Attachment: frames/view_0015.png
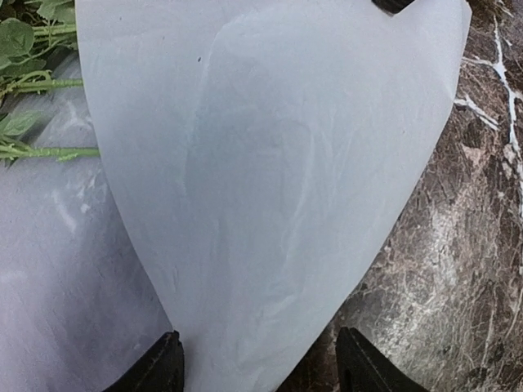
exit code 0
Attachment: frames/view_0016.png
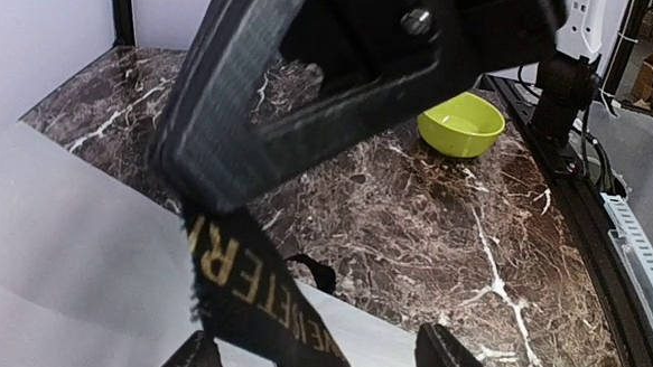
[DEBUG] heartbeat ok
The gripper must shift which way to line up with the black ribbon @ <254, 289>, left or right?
Left.
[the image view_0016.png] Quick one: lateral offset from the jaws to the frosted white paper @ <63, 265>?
0.119 m left.
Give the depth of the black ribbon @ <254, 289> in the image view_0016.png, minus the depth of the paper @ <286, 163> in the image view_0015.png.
-0.064 m.
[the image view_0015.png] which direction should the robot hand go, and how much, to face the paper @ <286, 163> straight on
0.013 m right, 0.047 m up.
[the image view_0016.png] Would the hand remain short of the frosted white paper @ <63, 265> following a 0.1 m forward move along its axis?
No.
